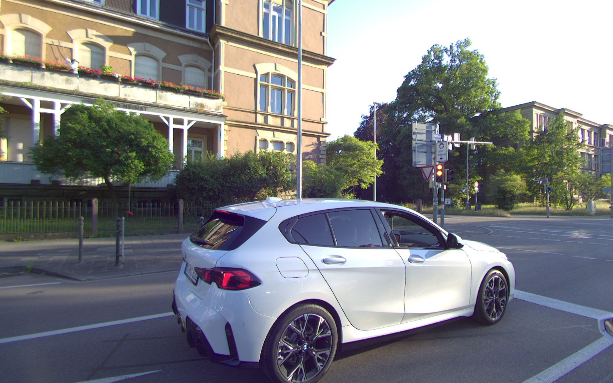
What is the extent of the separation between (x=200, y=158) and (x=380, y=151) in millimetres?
52201

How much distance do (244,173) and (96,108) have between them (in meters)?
6.22

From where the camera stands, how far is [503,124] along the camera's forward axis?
152 ft

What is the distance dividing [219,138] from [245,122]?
208 cm

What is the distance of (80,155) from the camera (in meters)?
11.4

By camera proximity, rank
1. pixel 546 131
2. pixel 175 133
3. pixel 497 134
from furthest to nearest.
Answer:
pixel 497 134 > pixel 546 131 > pixel 175 133

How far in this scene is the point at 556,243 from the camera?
427 inches

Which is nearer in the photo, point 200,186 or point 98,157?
point 98,157

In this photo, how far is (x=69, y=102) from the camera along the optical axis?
1216 centimetres

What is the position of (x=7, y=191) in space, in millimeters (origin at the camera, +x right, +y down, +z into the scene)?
(-12325, -94, 12853)

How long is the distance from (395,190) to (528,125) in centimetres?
2416

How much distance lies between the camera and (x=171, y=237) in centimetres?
1117

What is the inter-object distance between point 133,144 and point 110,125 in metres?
1.47

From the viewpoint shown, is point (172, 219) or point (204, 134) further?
point (204, 134)

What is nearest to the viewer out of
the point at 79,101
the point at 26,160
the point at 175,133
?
the point at 26,160

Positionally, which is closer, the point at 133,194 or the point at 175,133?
the point at 133,194

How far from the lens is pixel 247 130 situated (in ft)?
62.3

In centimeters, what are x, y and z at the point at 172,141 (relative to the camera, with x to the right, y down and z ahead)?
(-785, -287, 1809)

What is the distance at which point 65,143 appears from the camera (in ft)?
36.8

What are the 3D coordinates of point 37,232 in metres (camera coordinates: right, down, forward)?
(-8.99, 1.25, 10.42)

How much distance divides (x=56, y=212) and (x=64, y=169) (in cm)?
293

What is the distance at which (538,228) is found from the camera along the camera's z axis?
16.5m

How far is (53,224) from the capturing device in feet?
36.1
